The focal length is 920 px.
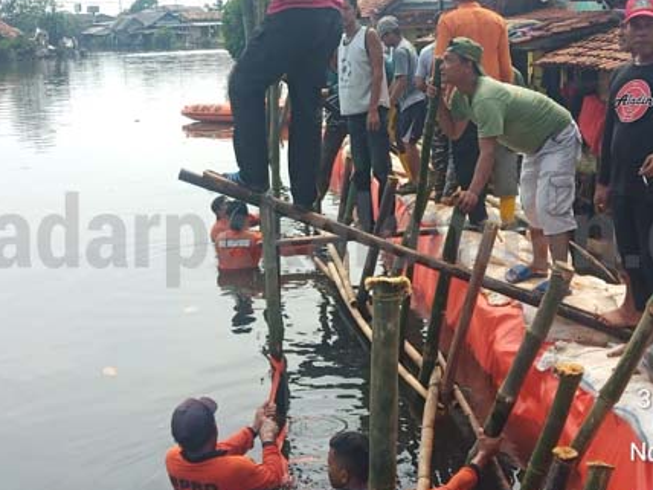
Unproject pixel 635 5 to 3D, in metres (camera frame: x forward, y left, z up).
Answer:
(5.26, -1.79, 1.38)

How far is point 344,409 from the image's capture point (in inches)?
289

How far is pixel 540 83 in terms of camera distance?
14.4 m

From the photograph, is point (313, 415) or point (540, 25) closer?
point (313, 415)

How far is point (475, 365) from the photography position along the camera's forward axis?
7.52 m

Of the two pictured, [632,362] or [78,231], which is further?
[78,231]

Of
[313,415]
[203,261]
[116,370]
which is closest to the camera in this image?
[313,415]

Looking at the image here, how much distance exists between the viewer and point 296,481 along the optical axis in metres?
6.14

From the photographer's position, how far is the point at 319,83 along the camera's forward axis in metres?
6.11

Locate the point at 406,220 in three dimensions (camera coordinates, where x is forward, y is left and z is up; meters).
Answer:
(10.01, -0.87, 0.27)

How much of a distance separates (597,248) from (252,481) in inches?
243

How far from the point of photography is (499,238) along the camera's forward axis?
329 inches

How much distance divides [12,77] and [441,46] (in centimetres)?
5114

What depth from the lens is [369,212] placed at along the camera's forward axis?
8.91 m

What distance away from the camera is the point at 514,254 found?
7.95 meters

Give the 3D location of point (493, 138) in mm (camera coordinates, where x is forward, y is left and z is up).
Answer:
(5936, -1083, 692)

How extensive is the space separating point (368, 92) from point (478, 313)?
229cm

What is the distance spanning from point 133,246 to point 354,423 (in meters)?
7.12

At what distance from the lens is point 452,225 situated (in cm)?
617

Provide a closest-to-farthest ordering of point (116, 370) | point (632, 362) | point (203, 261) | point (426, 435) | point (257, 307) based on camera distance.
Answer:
point (632, 362)
point (426, 435)
point (116, 370)
point (257, 307)
point (203, 261)

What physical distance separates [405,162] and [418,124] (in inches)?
40.8

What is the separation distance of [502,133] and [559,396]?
2671 mm

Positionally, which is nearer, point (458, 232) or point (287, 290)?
point (458, 232)
